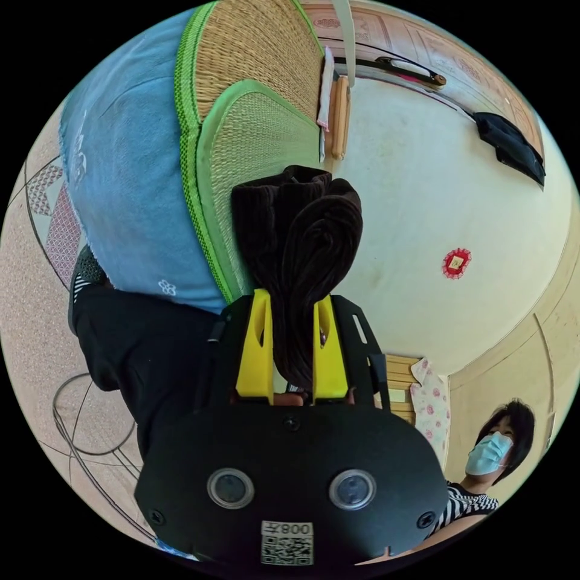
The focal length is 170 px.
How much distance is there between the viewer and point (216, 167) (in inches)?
3.96

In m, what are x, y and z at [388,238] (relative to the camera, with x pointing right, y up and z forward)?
(0.660, 0.392, 1.015)

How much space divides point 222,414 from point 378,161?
45.02 inches

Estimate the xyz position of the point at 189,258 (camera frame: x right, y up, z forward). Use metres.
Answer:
(-0.091, 0.034, 0.134)

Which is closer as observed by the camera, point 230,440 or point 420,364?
point 230,440

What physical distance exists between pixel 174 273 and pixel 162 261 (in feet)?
0.058

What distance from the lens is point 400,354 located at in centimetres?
191.7

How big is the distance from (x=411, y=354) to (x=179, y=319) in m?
2.487

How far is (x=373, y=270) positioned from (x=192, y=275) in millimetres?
1337

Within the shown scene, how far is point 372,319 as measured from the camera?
5.425ft

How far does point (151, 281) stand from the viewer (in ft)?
0.528

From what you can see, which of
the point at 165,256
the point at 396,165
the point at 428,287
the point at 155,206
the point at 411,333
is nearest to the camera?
the point at 155,206

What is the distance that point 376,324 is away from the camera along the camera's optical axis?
1.678 metres

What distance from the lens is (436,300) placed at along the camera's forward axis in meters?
1.179

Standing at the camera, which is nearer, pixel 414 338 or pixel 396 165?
pixel 396 165

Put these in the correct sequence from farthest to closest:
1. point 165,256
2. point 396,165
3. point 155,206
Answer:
point 396,165
point 165,256
point 155,206

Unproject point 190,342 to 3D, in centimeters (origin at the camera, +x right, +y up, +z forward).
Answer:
(-11.8, -5.4, 17.5)

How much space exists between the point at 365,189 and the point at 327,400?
3.696 feet

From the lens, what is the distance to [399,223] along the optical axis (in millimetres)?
909

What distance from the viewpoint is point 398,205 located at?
2.732 feet

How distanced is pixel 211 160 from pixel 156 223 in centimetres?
6.5

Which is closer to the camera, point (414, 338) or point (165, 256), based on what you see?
point (165, 256)

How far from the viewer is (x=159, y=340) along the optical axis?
15.7 centimetres
